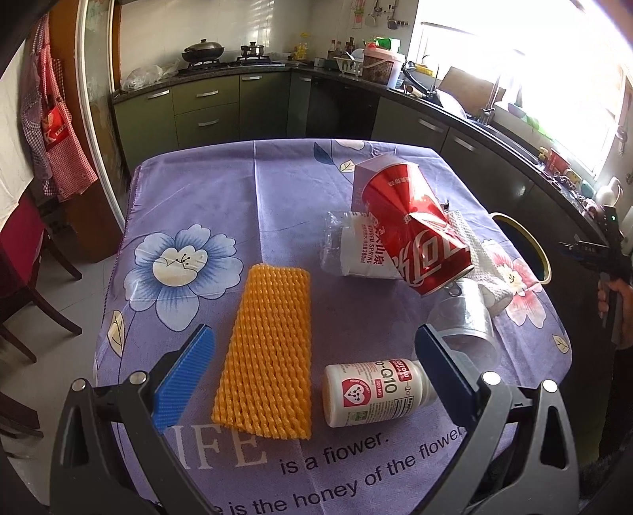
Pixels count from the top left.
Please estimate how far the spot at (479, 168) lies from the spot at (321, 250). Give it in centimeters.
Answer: About 87.0 cm
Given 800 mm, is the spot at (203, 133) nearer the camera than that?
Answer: No
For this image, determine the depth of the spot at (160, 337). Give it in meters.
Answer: About 0.185 m
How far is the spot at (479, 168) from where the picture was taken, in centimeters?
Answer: About 74.0 cm
